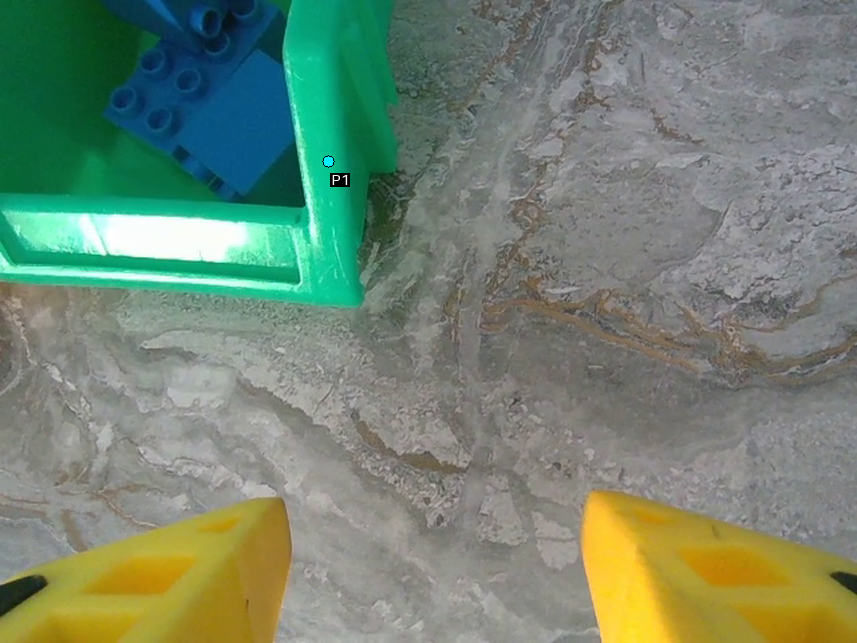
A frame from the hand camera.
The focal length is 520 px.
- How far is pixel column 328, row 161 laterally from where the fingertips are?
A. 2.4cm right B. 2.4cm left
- B
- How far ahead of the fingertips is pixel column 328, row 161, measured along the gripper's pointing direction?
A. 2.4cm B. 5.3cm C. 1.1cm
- B
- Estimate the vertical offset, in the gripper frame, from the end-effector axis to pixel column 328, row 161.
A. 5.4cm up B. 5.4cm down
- A
